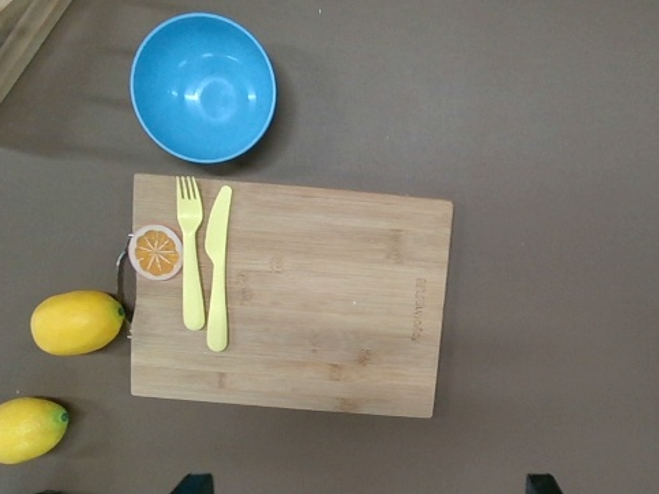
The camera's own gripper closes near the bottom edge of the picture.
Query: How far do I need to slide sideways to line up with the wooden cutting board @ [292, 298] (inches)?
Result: 4.3 in to the left
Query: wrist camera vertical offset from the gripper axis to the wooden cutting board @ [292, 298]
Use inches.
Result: 0.6 in up
